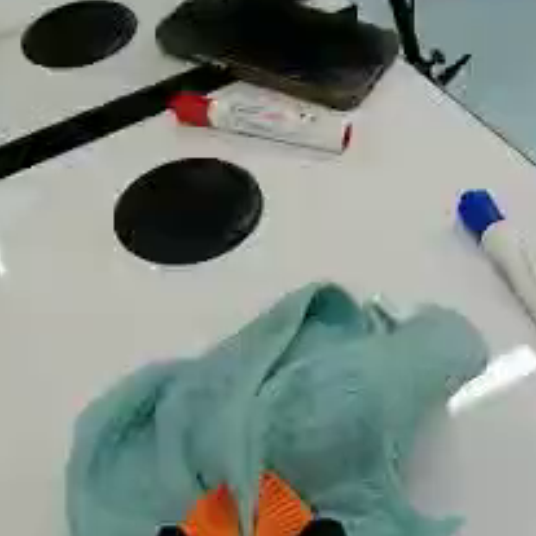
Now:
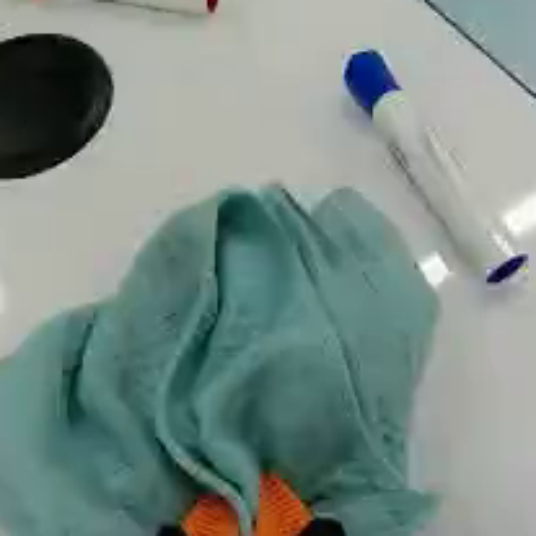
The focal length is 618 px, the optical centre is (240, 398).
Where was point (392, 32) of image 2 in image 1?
[492, 176]
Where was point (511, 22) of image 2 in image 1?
out of view
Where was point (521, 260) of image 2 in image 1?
out of view
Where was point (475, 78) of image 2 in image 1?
out of view
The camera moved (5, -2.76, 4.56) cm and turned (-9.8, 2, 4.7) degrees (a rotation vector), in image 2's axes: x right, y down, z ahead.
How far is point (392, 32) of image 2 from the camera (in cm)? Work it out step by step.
Match in image 1: (492, 176)
Lens distortion: small
Without the rotation = (492, 176) rotated by (9.8, -2, -4.7) degrees = (462, 30)
Disparity in x = 462 - 392 = 70 px
Pixels from centre = 462 - 240 = 222 px
Depth = (focal length * move right - pixels from centre * move ahead) / disparity = (618 * 5 - 222 * 4.56) / 70 = (3090 - 1012.32) / 70 = 2077.68 / 70 = 29.7 cm
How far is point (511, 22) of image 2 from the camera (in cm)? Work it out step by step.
Match in image 1: out of view, so can't triangulate
Depth by eye ≈ 129.4 cm
